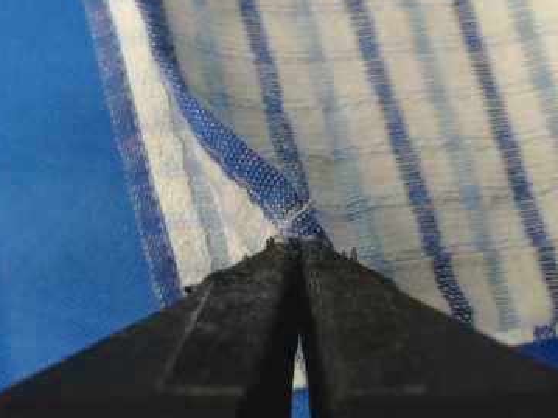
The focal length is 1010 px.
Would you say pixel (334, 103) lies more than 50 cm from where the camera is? no
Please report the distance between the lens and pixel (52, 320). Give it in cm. 24.2
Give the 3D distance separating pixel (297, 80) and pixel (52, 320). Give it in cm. 8.2
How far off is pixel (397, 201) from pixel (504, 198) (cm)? 2.4
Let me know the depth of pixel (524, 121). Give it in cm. 23.1
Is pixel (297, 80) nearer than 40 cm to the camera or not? yes
